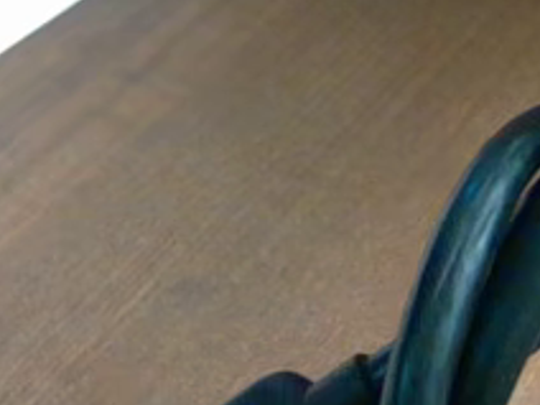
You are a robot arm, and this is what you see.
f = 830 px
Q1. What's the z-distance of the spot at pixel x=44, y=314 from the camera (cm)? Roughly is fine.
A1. 49 cm

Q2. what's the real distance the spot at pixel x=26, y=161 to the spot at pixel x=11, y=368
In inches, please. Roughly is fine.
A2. 6 in

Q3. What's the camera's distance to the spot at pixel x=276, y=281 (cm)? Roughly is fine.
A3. 49 cm

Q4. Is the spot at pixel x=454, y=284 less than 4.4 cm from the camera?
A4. No

